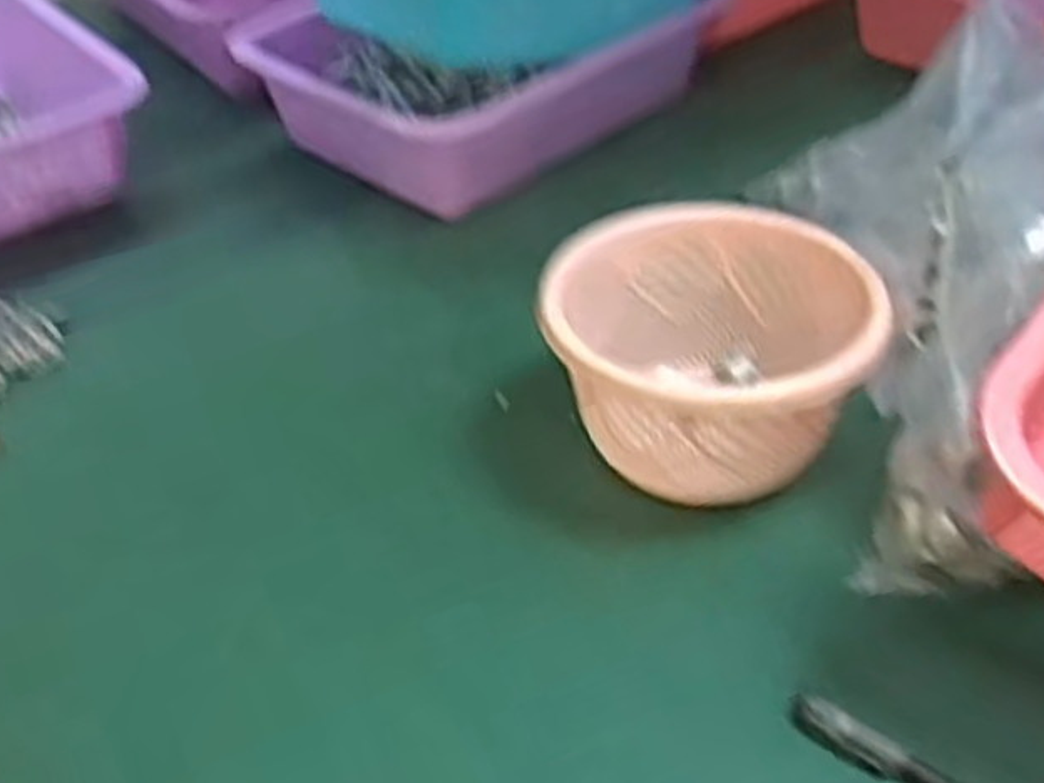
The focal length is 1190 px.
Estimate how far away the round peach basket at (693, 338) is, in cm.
56.3
